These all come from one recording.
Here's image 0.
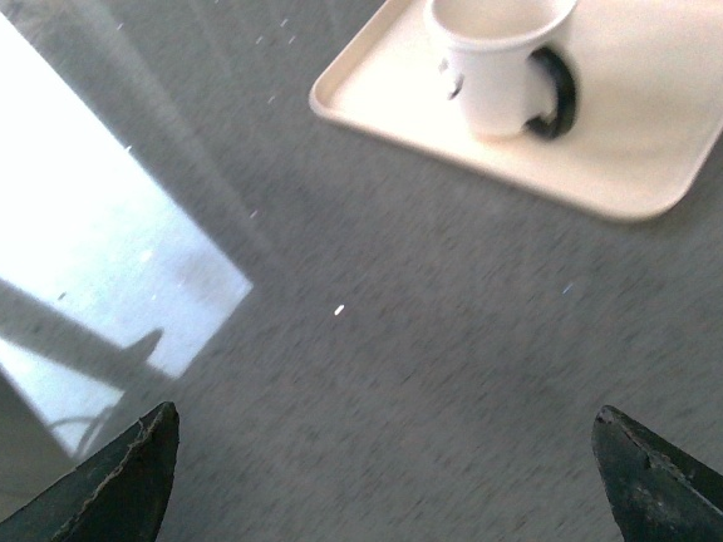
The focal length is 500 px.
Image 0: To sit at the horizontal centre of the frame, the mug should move left.
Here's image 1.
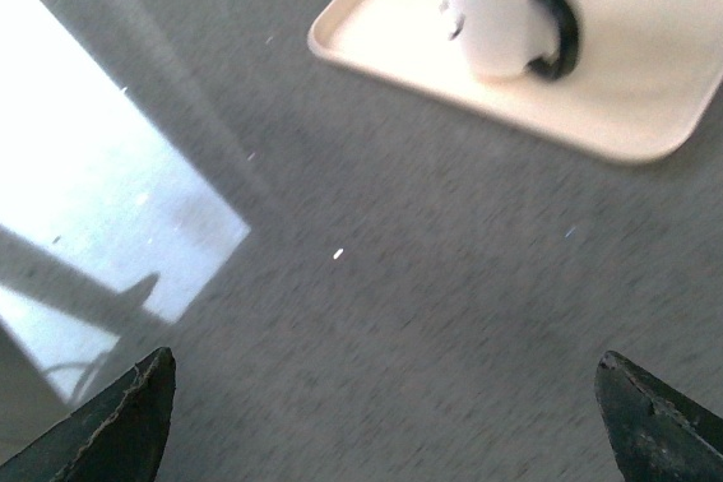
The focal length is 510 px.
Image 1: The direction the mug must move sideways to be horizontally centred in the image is left.
